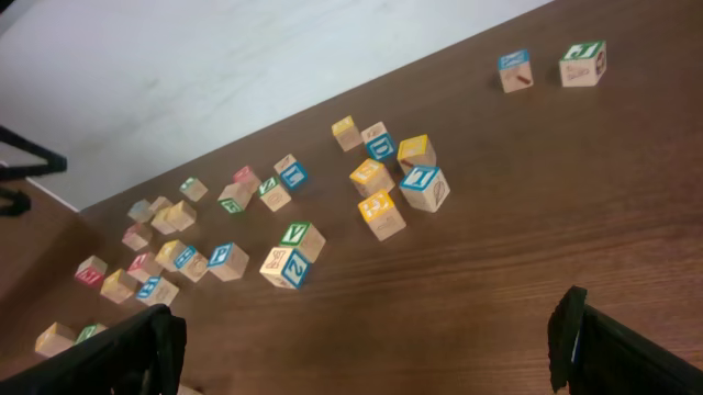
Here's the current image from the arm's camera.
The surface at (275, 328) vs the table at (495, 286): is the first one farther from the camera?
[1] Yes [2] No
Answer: 1
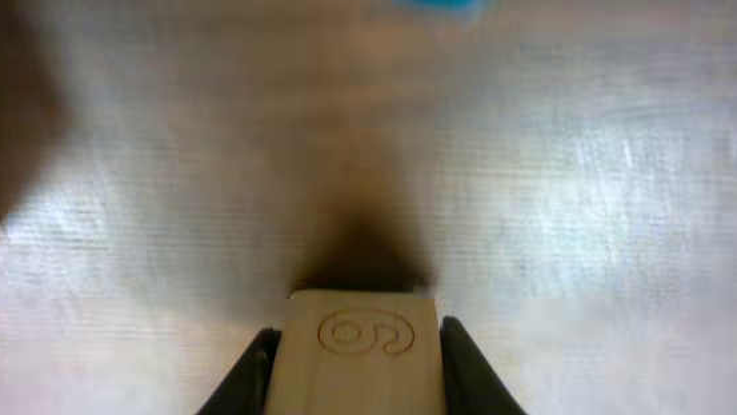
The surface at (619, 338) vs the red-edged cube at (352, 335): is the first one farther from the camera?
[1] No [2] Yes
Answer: 2
